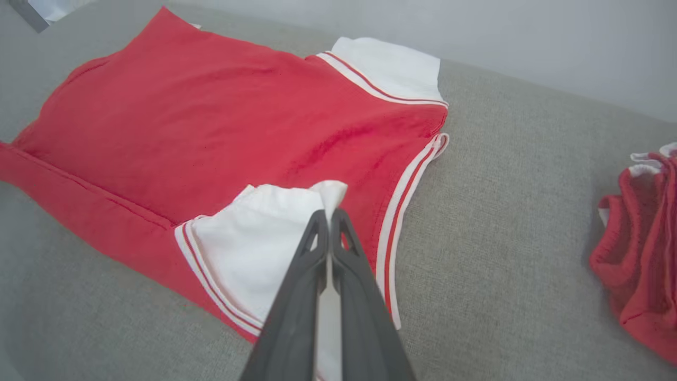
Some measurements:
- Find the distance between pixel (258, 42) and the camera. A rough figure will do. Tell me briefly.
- 33 cm, roughly.
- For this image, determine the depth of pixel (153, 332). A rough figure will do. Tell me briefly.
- Approximately 18 cm.
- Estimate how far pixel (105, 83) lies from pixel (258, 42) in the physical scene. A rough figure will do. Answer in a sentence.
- It comes to 19 cm.
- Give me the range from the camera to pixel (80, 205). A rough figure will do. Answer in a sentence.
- That's 21 cm.
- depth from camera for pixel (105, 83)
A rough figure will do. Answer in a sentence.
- Pixel (105, 83) sits about 29 cm away.
